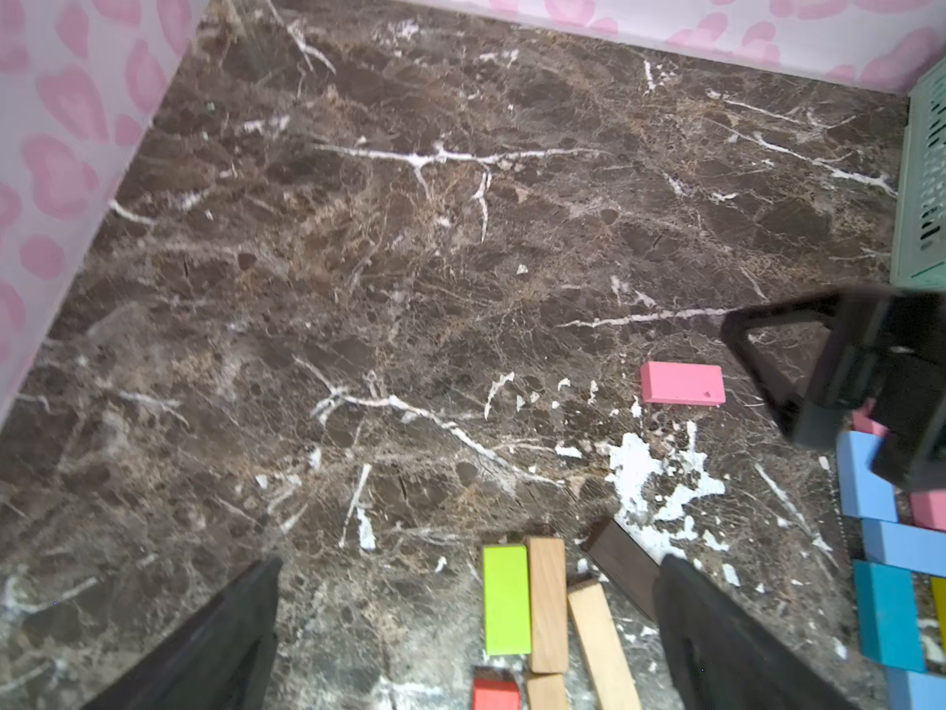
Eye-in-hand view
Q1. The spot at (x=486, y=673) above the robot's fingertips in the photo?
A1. No.

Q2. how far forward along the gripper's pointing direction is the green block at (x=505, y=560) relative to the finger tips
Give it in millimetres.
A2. Looks like 121mm.

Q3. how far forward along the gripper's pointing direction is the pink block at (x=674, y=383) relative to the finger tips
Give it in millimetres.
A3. Looks like 209mm.

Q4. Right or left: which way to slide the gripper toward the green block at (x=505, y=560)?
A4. I'm going with right.

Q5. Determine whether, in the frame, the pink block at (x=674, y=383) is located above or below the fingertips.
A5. In the frame, the pink block at (x=674, y=383) is above the fingertips.

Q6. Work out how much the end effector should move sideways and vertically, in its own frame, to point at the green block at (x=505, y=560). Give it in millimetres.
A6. Go 26mm right and 154mm down.

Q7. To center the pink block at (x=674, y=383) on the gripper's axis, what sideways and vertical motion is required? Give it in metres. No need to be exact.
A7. Move 0.17m right and 0.07m down.

